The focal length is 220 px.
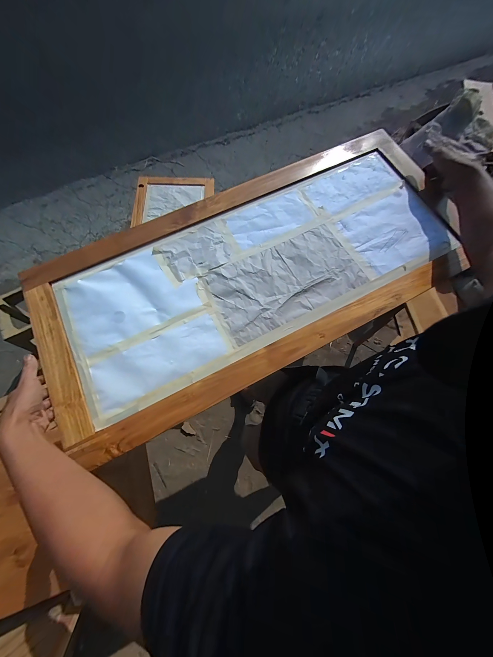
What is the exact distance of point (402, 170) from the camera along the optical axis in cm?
60.0

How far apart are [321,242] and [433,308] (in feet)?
1.759

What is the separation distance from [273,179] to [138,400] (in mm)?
628

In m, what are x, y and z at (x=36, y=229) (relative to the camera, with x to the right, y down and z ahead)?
(-1.600, -0.753, 1.678)

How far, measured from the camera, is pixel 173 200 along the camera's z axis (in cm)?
132.6

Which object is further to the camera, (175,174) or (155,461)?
(175,174)

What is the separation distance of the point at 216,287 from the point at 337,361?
1.256 meters

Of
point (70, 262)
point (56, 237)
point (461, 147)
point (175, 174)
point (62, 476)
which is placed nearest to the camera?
point (62, 476)

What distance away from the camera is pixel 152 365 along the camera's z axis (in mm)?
458

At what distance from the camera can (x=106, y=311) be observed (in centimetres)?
48.7

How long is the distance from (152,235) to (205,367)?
0.358 m

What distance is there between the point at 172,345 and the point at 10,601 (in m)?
0.951

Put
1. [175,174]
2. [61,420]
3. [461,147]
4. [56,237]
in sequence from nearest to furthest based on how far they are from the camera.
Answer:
[61,420]
[461,147]
[56,237]
[175,174]

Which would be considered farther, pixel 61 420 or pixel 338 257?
pixel 338 257

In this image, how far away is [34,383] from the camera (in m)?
0.386

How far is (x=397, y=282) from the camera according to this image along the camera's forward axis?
51.2 cm

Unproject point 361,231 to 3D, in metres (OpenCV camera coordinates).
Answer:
(0.284, -0.240, 0.546)

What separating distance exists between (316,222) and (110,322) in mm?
541

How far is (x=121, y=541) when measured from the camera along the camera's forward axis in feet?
0.839

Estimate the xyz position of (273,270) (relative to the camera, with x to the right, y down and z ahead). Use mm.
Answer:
(63, -136, 519)

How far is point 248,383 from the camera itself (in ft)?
1.465

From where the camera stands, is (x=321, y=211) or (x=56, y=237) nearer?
(x=321, y=211)

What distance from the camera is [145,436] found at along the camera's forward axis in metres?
0.421
